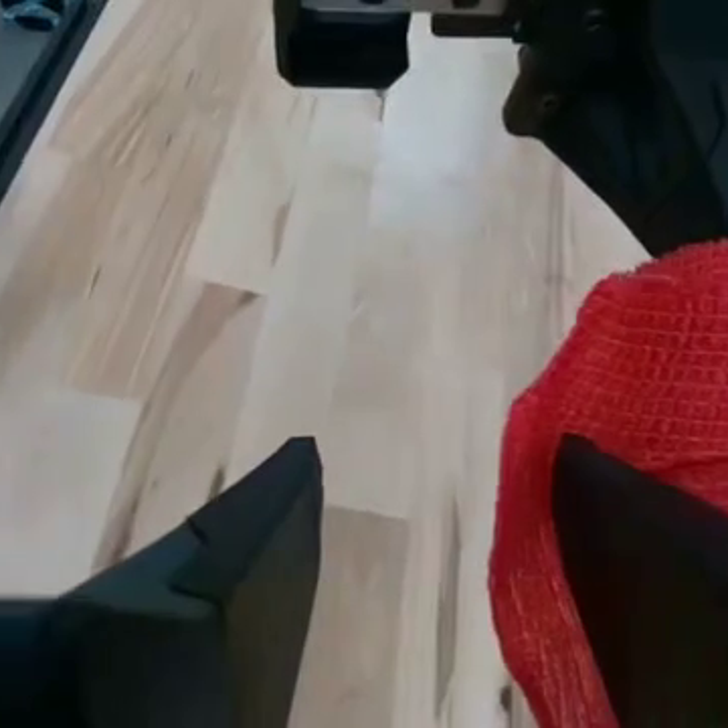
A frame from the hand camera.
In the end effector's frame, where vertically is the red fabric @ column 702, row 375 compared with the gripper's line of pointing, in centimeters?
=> You need 1.8 cm up.
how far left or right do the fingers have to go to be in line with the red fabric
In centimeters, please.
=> About 4.0 cm to the right.
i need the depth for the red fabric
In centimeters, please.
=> Its depth is about 10.2 cm.
